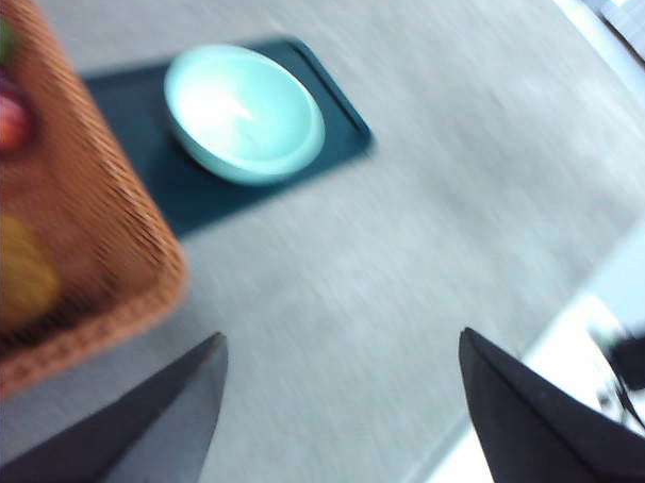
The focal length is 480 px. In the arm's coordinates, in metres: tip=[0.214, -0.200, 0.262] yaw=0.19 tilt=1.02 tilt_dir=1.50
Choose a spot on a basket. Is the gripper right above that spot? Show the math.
Basket: at (73, 187)
Where the gripper would land: (201, 477)
Offset right in the image ≈ -0.117 m
Offset up in the image ≈ 0.164 m
Image right, in the arm's axes = (cos(yaw), sin(yaw)) = (cos(0.19), sin(0.19)) = (0.982, 0.189)
Image up, in the arm's axes = (-sin(yaw), cos(yaw)) = (-0.189, 0.982)
Move = offset right × image right + offset up × image up = -0.117 × (0.982, 0.189) + 0.164 × (-0.189, 0.982) = (-0.146, 0.139) m
New position = tip + move = (0.214, -0.200) + (-0.146, 0.139) = (0.068, -0.061) m
Distance to move = √((-0.146)² + 0.139²) = 0.202 m
Lined up (within 0.02 m)? 0.202 ≥ 0.02, so no
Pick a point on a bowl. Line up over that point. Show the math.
Bowl: at (246, 120)
Where the gripper would land: (201, 477)
Offset right in the image ≈ -0.011 m (measured in the arm's xy plane; from this camera angle, the point appears right of the landing spot)
Offset up in the image ≈ 0.294 m
Image right, in the arm's axes = (cos(yaw), sin(yaw)) = (cos(0.19), sin(0.19)) = (0.982, 0.189)
Image up, in the arm's axes = (-sin(yaw), cos(yaw)) = (-0.189, 0.982)
Move = offset right × image right + offset up × image up = -0.011 × (0.982, 0.189) + 0.294 × (-0.189, 0.982) = (-0.066, 0.287) m
New position = tip + move = (0.214, -0.200) + (-0.066, 0.287) = (0.148, 0.087) m
Distance to move = √((-0.066)² + 0.287²) = 0.294 m
Already lined up (within 0.02 m)? 0.294 ≥ 0.02, so no
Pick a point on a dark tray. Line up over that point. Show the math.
Dark tray: at (192, 198)
Where the gripper would land: (201, 477)
Offset right in the image ≈ -0.041 m
Offset up in the image ≈ 0.197 m
Image right, in the arm's axes = (cos(yaw), sin(yaw)) = (cos(0.19), sin(0.19)) = (0.982, 0.189)
Image up, in the arm's axes = (-sin(yaw), cos(yaw)) = (-0.189, 0.982)
Move = offset right × image right + offset up × image up = -0.041 × (0.982, 0.189) + 0.197 × (-0.189, 0.982) = (-0.077, 0.186) m
New position = tip + move = (0.214, -0.200) + (-0.077, 0.186) = (0.137, -0.014) m
Distance to move = √((-0.077)² + 0.186²) = 0.201 m
Already lined up (within 0.02 m)? 0.201 ≥ 0.02, so no
